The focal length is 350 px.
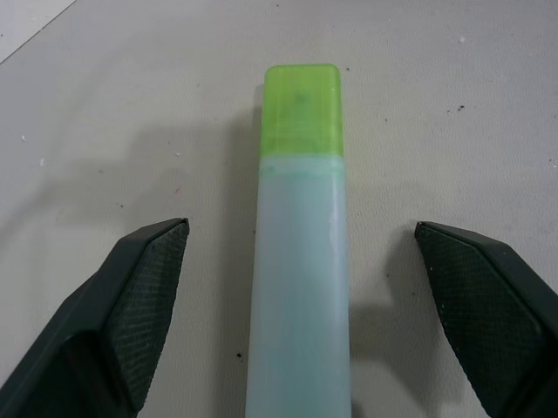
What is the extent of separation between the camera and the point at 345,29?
5.20 inches

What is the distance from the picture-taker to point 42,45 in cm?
15.3

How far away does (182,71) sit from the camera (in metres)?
0.135

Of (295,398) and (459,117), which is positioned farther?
(459,117)

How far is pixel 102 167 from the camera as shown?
126 mm

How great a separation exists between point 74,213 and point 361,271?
0.328 ft

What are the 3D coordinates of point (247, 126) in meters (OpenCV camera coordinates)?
(-0.011, -0.030, 0.123)

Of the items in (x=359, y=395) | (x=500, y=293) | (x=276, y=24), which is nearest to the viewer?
(x=500, y=293)

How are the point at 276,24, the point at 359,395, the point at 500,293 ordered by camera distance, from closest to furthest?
the point at 500,293, the point at 359,395, the point at 276,24

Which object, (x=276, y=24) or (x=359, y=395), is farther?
(x=276, y=24)

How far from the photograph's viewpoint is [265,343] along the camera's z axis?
8.1 cm

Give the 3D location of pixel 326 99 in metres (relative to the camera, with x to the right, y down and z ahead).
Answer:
(0.013, -0.031, 0.095)

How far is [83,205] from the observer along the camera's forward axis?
122 mm

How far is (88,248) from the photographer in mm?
116

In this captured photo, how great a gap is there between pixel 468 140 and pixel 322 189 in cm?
5.9

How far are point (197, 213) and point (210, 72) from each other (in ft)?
0.190

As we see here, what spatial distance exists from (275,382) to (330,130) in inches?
2.52

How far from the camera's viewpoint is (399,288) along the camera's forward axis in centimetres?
9.9

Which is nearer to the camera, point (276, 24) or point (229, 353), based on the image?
point (229, 353)

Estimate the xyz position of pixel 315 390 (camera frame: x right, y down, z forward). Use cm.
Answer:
(0.8, 3.9, 7.5)

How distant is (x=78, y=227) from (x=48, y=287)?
0.022 metres

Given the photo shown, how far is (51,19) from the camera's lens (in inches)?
6.15

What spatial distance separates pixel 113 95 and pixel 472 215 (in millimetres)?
137
